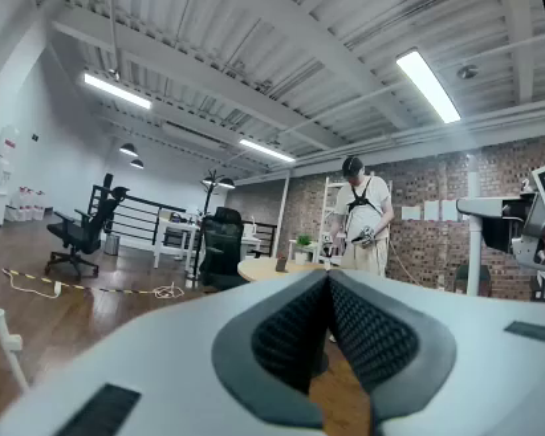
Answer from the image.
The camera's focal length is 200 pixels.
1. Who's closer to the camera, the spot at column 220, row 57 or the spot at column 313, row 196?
the spot at column 220, row 57
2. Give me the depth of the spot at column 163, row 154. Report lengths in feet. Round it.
23 ft
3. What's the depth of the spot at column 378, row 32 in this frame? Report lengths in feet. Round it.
5 ft
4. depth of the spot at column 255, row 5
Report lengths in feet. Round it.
4 ft
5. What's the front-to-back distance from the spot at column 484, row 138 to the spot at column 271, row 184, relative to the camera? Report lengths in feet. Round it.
19 ft
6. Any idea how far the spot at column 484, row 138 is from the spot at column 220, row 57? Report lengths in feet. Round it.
16 ft
